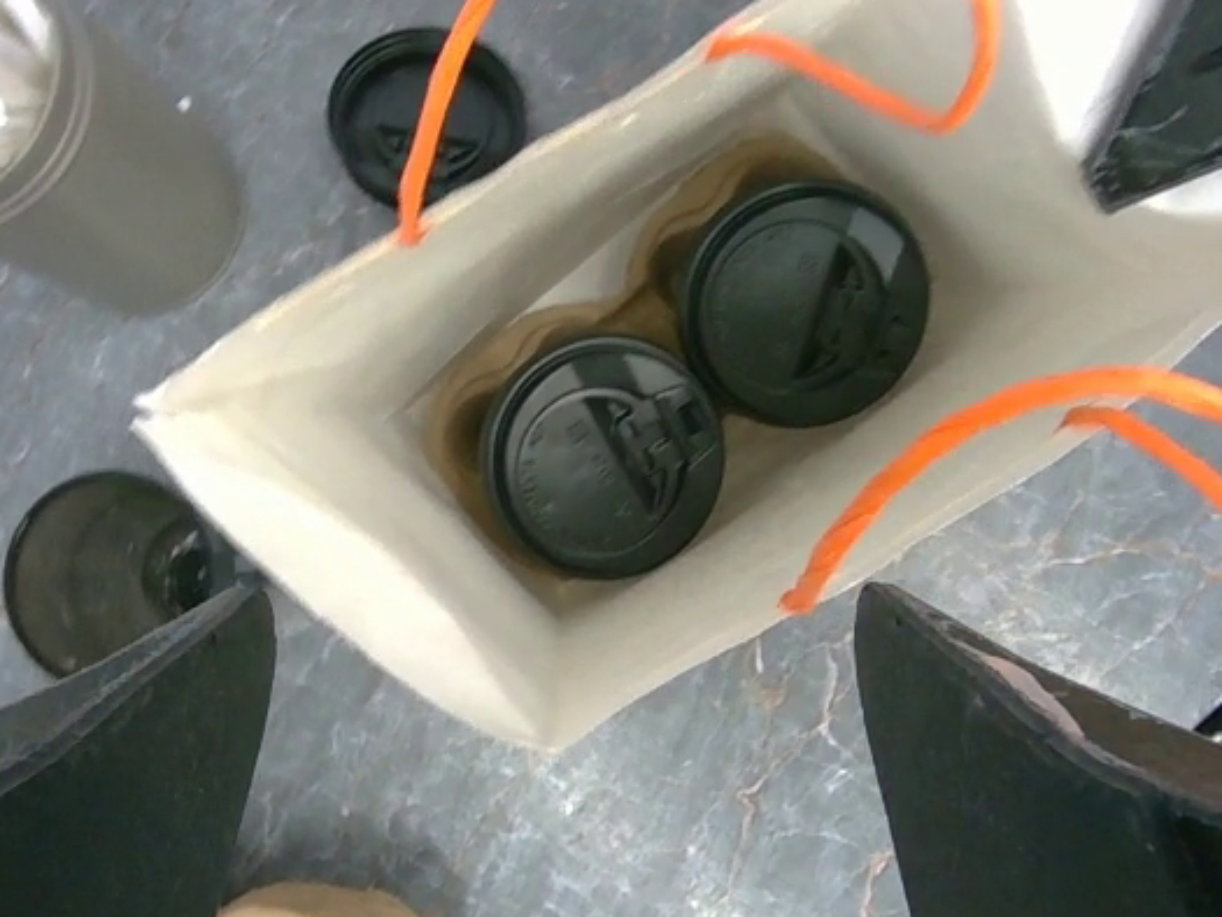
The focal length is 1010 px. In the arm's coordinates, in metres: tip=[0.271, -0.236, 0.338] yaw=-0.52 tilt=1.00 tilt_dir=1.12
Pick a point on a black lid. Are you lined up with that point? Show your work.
Black lid: at (855, 285)
Going straight down, the gripper lands at: (641, 599)
Error right in the picture ≈ 0.077 m
Error up in the picture ≈ 0.102 m
Picture right, in the arm's axes = (cos(yaw), sin(yaw)) = (cos(-0.52), sin(-0.52)) = (0.868, -0.497)
Picture up, in the arm's axes = (-sin(yaw), cos(yaw)) = (0.497, 0.868)
Move = error right · picture right + error up · picture up = 0.077 · (0.868, -0.497) + 0.102 · (0.497, 0.868) = (0.118, 0.050) m
Goal = tip + move = (0.271, -0.236) + (0.118, 0.050) = (0.389, -0.186) m
Length of the move = √(0.118² + 0.050²) = 0.128 m
Lined up (within 0.02 m)? 0.128 ≥ 0.02, so no
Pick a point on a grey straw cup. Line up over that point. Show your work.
Grey straw cup: at (108, 210)
Going straight down, the gripper lands at: (641, 599)
Error right in the picture ≈ -0.211 m
Error up in the picture ≈ 0.160 m
Picture right, in the arm's axes = (cos(yaw), sin(yaw)) = (cos(-0.52), sin(-0.52)) = (0.868, -0.497)
Picture up, in the arm's axes = (-sin(yaw), cos(yaw)) = (0.497, 0.868)
Move = error right · picture right + error up · picture up = -0.211 · (0.868, -0.497) + 0.160 · (0.497, 0.868) = (-0.104, 0.244) m
Goal = tip + move = (0.271, -0.236) + (-0.104, 0.244) = (0.167, 0.008) m
Length of the move = √((-0.104)² + 0.244²) = 0.265 m
Already lined up (within 0.02 m)? 0.265 ≥ 0.02, so no
